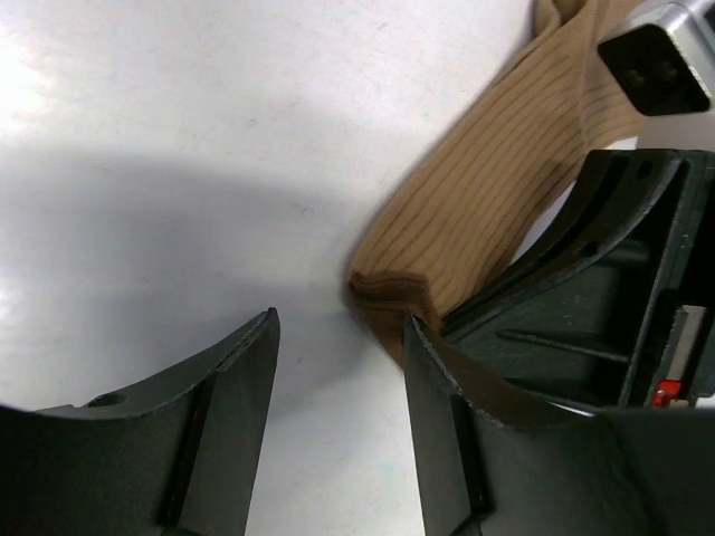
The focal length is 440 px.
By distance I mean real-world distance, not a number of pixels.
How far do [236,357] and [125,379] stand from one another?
5.3 cm

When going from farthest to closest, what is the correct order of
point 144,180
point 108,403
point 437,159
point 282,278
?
point 437,159 → point 282,278 → point 144,180 → point 108,403

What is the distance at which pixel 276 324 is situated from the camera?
147 millimetres

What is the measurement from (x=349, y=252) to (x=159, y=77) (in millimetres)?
85

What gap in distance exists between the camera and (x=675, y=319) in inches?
5.99

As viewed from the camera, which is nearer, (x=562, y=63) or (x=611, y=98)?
(x=562, y=63)

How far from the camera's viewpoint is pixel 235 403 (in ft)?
0.325

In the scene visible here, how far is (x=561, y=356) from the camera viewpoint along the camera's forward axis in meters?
0.179

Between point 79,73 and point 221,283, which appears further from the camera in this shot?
point 221,283

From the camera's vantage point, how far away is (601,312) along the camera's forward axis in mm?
172

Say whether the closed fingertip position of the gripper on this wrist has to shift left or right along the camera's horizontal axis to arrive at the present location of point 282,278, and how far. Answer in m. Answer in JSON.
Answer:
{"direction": "left", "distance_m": 0.020}

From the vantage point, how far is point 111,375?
0.421 ft

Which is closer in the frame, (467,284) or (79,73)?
(79,73)

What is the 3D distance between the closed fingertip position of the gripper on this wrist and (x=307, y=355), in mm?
26

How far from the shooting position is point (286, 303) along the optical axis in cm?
15.7

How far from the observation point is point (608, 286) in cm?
16.9

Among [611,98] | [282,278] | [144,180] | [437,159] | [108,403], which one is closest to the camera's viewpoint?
[108,403]

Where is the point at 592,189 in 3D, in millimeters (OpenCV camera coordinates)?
(97, -33, 178)

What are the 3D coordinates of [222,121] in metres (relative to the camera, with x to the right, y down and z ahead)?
(-0.040, -0.045, 0.131)

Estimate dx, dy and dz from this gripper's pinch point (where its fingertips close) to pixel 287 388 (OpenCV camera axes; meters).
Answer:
(-0.020, 0.027, 0.016)

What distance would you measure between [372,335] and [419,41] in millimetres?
117

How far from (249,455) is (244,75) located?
10.9 centimetres

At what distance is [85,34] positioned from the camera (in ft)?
0.354

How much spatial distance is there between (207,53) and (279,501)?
6.43 inches

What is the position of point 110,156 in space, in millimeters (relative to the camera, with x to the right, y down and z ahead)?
(-66, -31, 116)

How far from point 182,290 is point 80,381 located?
3.7 centimetres

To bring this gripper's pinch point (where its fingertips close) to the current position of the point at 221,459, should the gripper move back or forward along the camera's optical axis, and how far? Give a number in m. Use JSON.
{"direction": "back", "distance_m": 0.059}
